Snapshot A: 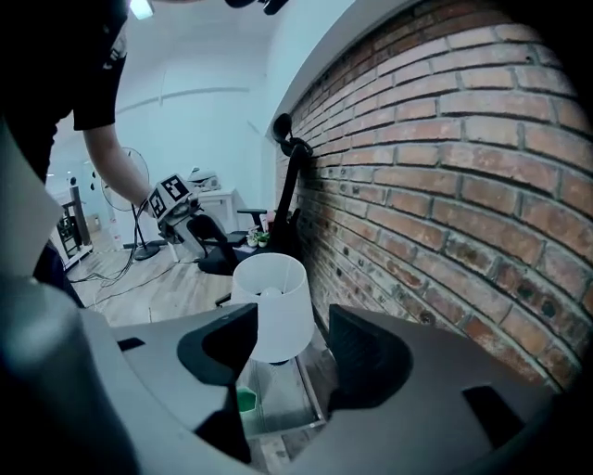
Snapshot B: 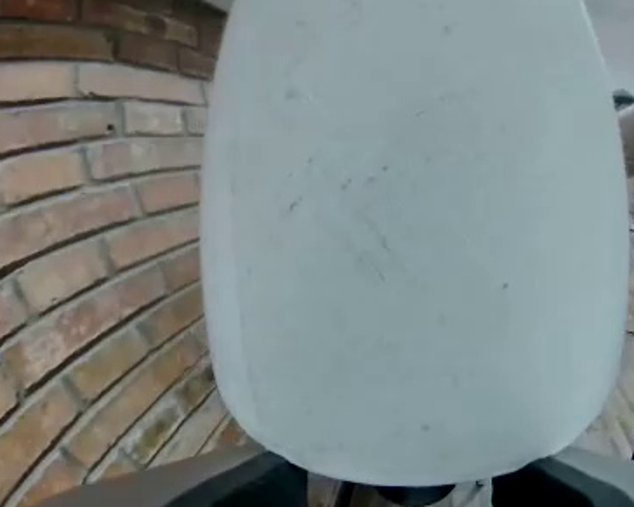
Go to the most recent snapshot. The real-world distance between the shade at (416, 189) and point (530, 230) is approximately 2 cm.
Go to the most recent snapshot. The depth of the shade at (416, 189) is 4 cm.
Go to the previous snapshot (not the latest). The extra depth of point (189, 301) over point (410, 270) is 67 cm.
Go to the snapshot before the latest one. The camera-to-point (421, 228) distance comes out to 27 cm.
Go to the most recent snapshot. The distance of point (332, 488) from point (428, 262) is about 103 cm.
